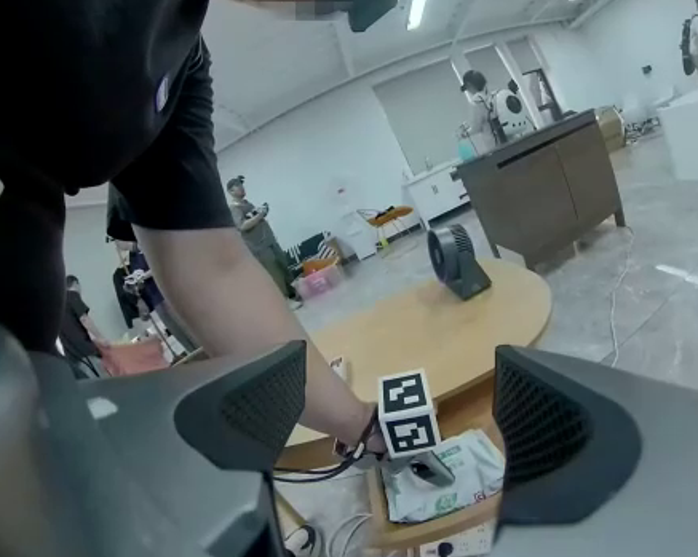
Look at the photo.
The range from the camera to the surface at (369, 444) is 0.30 metres.
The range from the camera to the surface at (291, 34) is 1.82 metres.
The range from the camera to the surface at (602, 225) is 1.01 metres.
